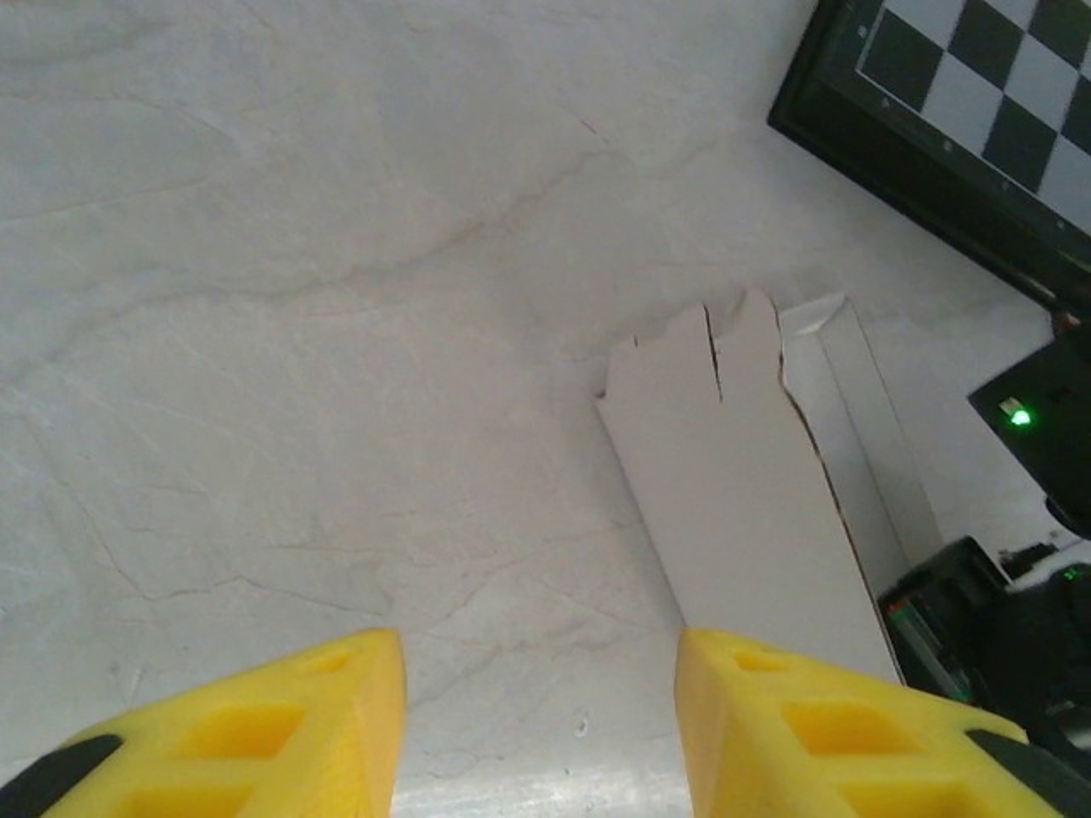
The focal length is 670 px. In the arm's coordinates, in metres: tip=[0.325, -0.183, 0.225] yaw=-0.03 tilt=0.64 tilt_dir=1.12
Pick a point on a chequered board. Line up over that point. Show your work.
Chequered board: pixel (994, 72)
Going straight down, the gripper lands at: (400, 549)
Offset right in the image: about 0.290 m
Offset up in the image: about 0.235 m
Image right, in the arm's axes = (cos(yaw), sin(yaw)) = (cos(-0.03), sin(-0.03)) = (1.000, -0.030)
Image up, in the arm's axes = (-sin(yaw), cos(yaw)) = (0.030, 1.000)
Move = offset right * image right + offset up * image up = 0.290 * (1.000, -0.030) + 0.235 * (0.030, 1.000) = (0.297, 0.226) m
New position = tip + move = (0.325, -0.183) + (0.297, 0.226) = (0.622, 0.043) m
Length of the move = sqrt(0.297^2 + 0.226^2) = 0.373 m
Lined up before moving (within 0.02 m)? 0.373 >= 0.02, so no
